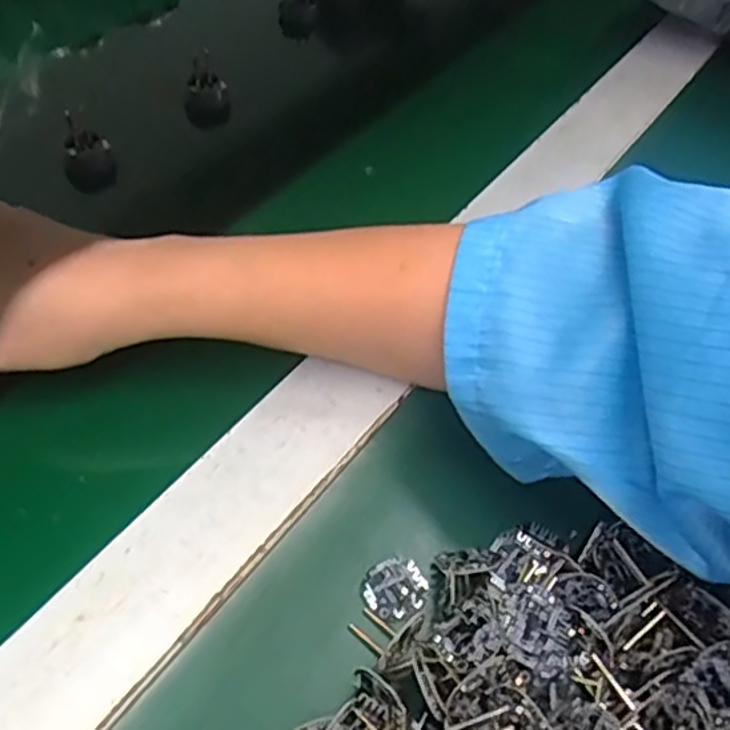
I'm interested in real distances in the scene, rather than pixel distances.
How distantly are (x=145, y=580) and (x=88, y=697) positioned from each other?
43mm

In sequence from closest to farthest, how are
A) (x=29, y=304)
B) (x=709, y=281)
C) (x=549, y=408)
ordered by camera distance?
(x=709, y=281)
(x=549, y=408)
(x=29, y=304)

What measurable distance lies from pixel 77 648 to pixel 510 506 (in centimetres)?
17.3

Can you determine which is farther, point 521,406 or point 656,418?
point 521,406

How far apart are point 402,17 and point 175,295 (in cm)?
155.2

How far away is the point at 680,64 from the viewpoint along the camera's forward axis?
0.569 m

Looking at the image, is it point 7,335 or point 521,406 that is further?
point 7,335

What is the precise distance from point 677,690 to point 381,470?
13.5cm

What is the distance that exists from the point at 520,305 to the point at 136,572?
0.174 metres

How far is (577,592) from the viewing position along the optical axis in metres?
0.265

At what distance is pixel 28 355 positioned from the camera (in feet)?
1.010

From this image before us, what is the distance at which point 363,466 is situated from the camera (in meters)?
0.318

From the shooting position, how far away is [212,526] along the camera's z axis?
0.295 meters

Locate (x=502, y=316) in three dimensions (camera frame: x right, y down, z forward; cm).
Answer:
(5.1, -1.8, 27.9)

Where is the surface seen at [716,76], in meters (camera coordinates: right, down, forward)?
(0.256, -0.210, 0.548)

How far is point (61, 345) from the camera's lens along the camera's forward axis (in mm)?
308

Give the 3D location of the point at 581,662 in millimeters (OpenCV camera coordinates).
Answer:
(72, 100, 252)

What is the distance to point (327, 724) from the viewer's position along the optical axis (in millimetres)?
238

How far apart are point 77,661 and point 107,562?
3.7 centimetres

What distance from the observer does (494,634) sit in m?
0.248

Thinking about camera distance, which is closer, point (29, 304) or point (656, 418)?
point (656, 418)

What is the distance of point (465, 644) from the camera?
24.9cm

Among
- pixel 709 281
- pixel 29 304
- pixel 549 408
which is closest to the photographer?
pixel 709 281
